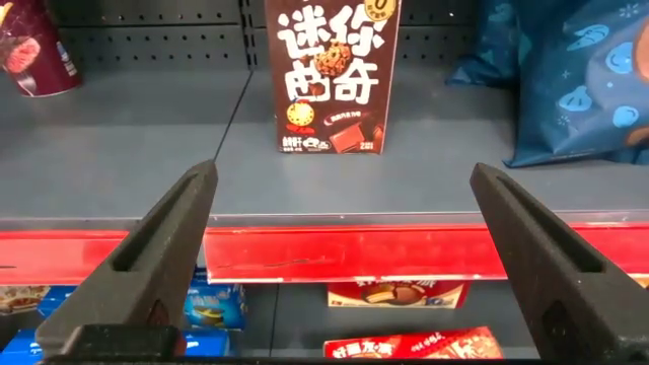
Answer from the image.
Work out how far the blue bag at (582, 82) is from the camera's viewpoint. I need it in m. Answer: Approximately 0.231 metres.
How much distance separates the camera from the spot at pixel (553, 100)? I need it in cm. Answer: Approximately 24.2 centimetres.
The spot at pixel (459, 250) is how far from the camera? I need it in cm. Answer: Approximately 22.4 centimetres.
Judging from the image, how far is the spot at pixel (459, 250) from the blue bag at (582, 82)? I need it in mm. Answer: Approximately 148 millimetres.
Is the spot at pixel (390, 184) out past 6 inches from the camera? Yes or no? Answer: Yes.
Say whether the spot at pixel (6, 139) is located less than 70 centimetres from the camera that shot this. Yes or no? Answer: Yes.
